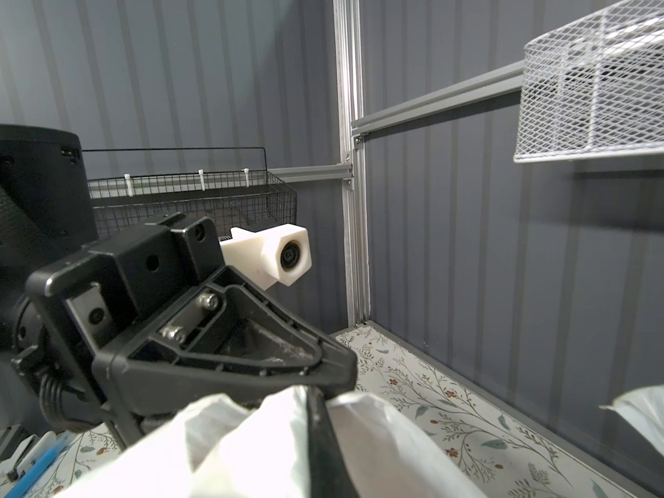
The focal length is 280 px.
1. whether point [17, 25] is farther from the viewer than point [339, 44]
nope
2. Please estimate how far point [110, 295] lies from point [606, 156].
35.4 centimeters
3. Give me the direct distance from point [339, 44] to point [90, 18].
48.4 centimeters
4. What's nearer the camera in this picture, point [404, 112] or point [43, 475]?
point [43, 475]
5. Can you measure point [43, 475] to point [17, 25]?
61.2 centimeters
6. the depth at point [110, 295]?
9.6 centimeters
